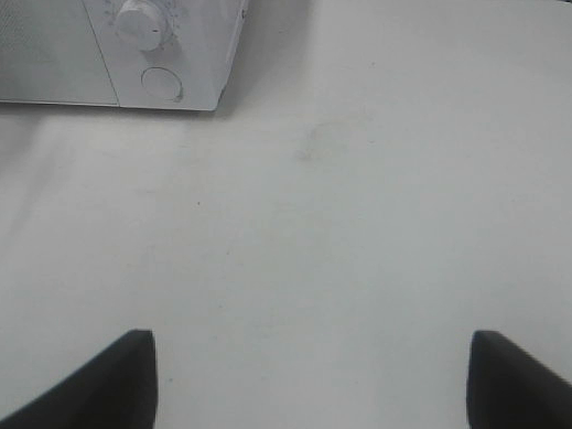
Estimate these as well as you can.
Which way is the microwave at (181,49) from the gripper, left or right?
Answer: Left.
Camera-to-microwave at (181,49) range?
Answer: 46.4 centimetres.
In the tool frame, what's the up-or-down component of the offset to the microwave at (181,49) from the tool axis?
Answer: Up 4.4 centimetres.
